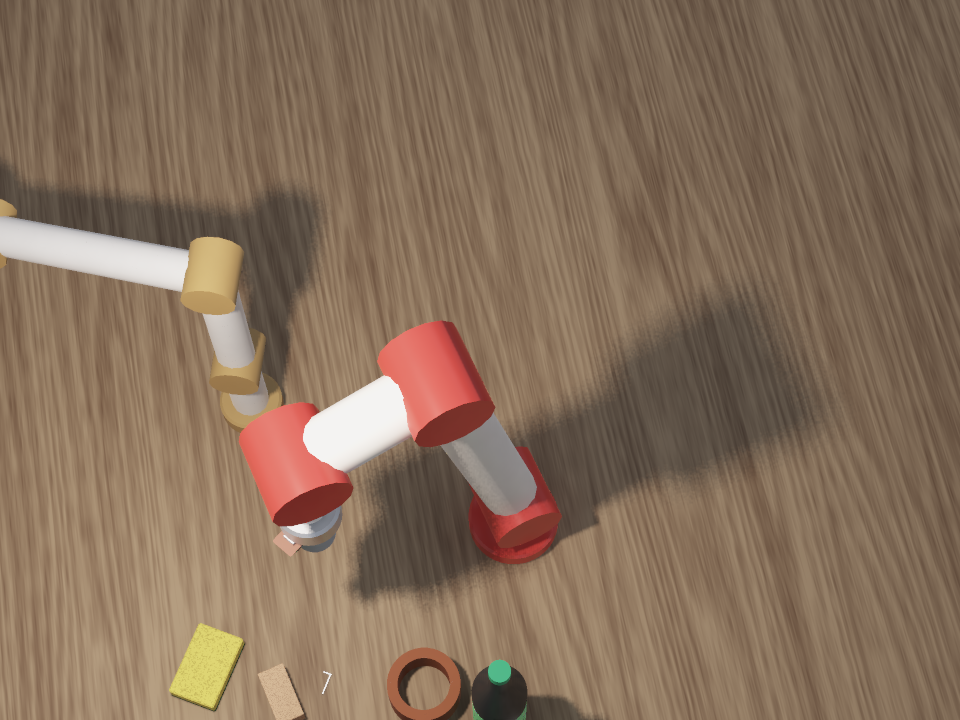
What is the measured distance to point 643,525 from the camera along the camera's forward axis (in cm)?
270.0

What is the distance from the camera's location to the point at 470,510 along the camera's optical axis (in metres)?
2.678

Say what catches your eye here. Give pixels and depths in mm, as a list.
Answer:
- sponge (207, 667): 2591 mm

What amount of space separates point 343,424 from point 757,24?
134.6 cm

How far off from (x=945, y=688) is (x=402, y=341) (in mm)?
1062

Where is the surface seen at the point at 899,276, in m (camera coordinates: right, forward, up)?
(0.679, 2.866, 0.135)

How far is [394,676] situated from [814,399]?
2.598ft

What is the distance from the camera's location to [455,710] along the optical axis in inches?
101.91

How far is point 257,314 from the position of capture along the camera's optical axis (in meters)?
2.850

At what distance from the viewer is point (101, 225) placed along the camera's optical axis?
9.574 feet

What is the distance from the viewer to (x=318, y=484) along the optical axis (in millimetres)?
2066

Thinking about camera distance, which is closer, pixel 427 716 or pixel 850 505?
pixel 427 716

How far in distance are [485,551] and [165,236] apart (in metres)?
0.759

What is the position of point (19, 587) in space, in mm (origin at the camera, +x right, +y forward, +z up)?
(-695, 2671, -343)

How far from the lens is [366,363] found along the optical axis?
9.231ft

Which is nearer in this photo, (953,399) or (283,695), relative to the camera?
(283,695)

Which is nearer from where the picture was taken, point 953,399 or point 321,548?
point 321,548

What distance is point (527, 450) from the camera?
102.43 inches
